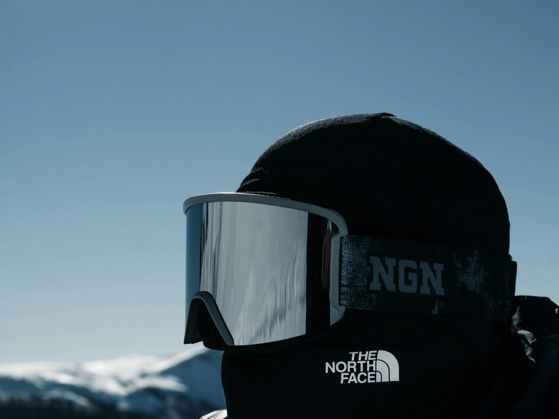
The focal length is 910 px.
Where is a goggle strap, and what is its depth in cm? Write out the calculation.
Pixel: (426, 278)
Endpoints: (341, 269), (515, 287)
Apparent span = √((515 − 341)² + (287 − 269)²) = 175 px
Actual span ≈ 12.7 cm
Distance from the camera = focal length × actual span ÷ apparent span = 910 × 12.7 ÷ 175 = 66.0 cm
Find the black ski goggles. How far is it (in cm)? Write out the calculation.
Pixel: (317, 274)
Endpoints: (187, 264), (513, 284)
Apparent span = √((513 − 187)² + (284 − 264)²) = 327 px
Actual span ≈ 24.3 cm
Distance from the camera = focal length × actual span ÷ apparent span = 910 × 24.3 ÷ 327 = 67.6 cm
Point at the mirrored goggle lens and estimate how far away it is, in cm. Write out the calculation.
Pixel: (256, 271)
Endpoints: (187, 257), (328, 286)
Apparent span = √((328 − 187)² + (286 − 257)²) = 144 px
Actual span ≈ 10.9 cm
Distance from the camera = focal length × actual span ÷ apparent span = 910 × 10.9 ÷ 144 = 68.9 cm
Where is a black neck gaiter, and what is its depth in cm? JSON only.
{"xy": [357, 404], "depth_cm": 65.1}
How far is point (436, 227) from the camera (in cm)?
67.4
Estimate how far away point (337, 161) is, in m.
0.674
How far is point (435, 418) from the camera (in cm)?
65.6
